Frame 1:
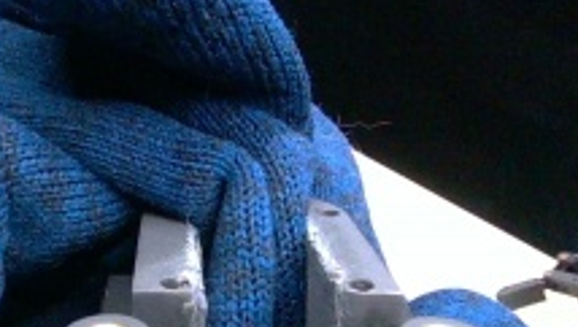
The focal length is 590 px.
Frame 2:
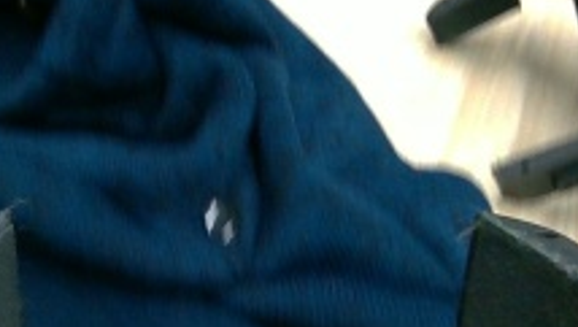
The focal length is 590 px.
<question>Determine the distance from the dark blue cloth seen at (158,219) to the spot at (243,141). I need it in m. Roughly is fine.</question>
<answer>0.03m</answer>
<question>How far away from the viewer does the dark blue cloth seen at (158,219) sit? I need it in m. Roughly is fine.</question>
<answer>0.16m</answer>
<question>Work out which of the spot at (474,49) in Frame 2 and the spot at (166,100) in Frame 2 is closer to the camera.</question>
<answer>the spot at (166,100) in Frame 2</answer>
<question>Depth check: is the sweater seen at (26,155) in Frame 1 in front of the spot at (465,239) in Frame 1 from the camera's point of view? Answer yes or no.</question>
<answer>yes</answer>
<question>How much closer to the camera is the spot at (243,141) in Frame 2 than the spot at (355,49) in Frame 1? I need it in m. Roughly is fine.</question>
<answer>1.23m</answer>
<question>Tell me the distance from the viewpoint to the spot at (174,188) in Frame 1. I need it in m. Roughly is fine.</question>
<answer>0.09m</answer>
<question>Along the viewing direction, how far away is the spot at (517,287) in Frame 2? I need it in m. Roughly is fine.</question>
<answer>0.09m</answer>
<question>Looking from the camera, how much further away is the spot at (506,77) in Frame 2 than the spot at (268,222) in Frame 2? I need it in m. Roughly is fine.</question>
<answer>0.16m</answer>
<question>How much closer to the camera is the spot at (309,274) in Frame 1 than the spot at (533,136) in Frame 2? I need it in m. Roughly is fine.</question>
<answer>0.21m</answer>
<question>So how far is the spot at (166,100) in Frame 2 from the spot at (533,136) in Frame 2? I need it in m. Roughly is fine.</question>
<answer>0.19m</answer>
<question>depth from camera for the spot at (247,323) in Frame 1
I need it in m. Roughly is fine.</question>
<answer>0.09m</answer>
